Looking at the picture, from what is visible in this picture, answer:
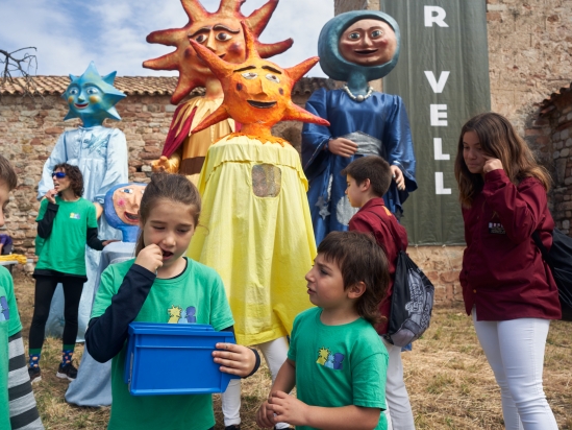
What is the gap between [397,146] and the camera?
3.20 metres

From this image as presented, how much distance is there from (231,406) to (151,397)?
108 centimetres

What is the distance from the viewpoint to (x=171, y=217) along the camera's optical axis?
133cm

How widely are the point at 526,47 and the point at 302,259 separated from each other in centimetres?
661

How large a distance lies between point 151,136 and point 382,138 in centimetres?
754

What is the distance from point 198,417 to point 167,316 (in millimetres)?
293

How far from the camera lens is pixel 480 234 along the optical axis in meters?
1.93

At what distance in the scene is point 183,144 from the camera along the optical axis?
3.38 meters

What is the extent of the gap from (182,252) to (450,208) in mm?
6014

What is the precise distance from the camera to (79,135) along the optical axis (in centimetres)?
436

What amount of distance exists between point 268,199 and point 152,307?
116 centimetres

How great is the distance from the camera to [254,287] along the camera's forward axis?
2312 mm

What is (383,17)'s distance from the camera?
3.54m

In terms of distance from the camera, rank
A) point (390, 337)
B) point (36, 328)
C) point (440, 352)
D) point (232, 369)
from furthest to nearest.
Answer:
1. point (440, 352)
2. point (36, 328)
3. point (390, 337)
4. point (232, 369)

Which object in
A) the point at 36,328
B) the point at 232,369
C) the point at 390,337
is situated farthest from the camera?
the point at 36,328

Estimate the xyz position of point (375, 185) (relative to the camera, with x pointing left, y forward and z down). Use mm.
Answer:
(-417, 2248, -138)

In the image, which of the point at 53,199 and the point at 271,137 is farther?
the point at 53,199

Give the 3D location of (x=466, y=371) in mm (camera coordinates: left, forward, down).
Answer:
(-1387, 3706, 1198)

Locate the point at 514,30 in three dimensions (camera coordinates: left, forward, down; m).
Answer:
(-3.44, 7.24, -2.77)

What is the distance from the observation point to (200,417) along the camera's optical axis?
1.35 metres

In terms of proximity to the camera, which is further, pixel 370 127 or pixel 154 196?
pixel 370 127

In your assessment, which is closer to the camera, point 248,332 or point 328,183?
point 248,332

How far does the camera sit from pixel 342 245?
1.42 metres
